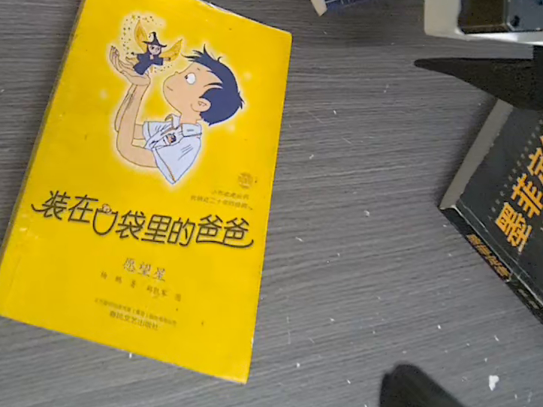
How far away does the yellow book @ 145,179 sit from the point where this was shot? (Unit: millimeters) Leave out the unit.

291

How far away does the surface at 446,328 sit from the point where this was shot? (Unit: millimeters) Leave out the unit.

406

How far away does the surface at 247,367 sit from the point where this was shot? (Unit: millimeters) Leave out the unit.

298

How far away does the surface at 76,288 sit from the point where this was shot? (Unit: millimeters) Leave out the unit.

259

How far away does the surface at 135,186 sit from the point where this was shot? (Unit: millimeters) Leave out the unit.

288

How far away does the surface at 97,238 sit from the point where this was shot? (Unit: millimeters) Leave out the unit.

271

